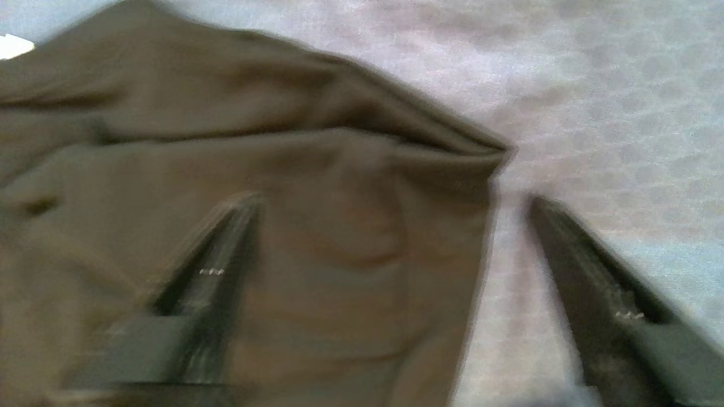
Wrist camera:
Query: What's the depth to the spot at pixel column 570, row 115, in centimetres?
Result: 10.9
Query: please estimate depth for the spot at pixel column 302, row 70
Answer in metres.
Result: 0.124
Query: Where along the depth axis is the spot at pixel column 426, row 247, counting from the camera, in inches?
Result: 5.0
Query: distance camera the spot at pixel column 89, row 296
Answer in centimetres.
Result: 16.1
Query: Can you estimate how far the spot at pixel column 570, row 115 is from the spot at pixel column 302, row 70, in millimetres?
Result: 86
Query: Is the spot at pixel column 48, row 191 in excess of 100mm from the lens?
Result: yes
